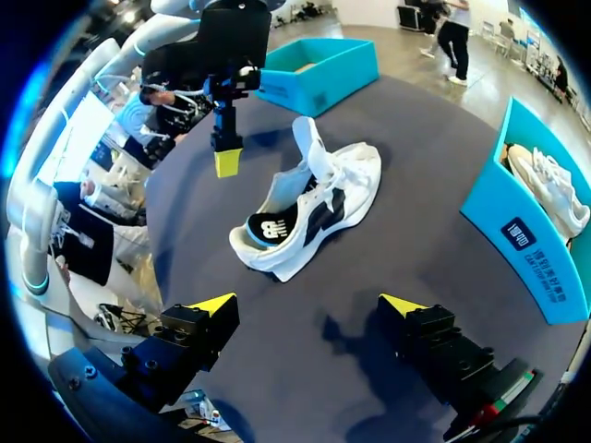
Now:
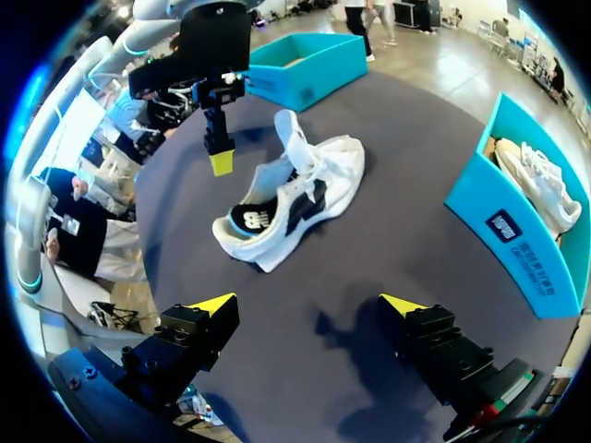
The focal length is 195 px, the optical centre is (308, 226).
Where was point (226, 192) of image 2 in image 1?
[241, 199]
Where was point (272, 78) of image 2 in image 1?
[283, 84]
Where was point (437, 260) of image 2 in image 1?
[452, 268]
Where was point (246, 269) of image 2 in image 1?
[262, 279]
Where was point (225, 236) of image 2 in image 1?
[242, 246]
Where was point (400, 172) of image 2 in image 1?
[416, 179]
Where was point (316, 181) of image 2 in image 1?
[334, 190]
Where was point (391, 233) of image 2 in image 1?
[408, 242]
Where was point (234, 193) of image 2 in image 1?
[249, 201]
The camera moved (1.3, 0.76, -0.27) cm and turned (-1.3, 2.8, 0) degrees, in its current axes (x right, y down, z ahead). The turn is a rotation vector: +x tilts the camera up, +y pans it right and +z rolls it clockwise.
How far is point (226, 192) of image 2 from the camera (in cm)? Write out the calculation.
In image 1: (241, 199)
Lens distortion: too large to triangulate
Depth by eye ~ 41.8 cm
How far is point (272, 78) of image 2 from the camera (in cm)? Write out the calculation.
In image 1: (283, 84)
Lens distortion: too large to triangulate
Depth by eye ~ 38.6 cm
